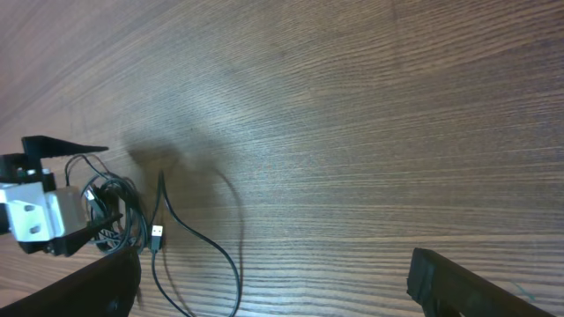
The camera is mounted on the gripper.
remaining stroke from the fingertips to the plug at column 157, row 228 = 8 in
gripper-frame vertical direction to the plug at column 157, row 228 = down
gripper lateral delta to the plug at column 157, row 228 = left 6 in
